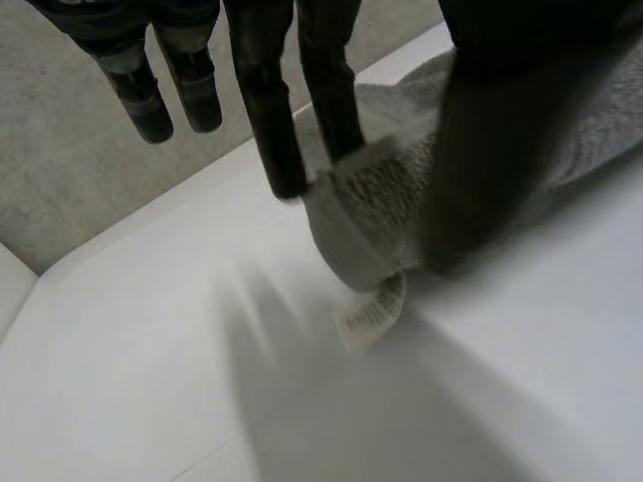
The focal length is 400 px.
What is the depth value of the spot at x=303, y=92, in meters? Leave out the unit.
0.67
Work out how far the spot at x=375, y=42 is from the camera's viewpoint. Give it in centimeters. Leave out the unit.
69
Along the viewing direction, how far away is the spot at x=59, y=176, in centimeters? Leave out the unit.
58
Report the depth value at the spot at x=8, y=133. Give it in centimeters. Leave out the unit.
54
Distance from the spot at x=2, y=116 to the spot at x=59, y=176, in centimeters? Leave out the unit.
10
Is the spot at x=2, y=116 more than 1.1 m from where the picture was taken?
no
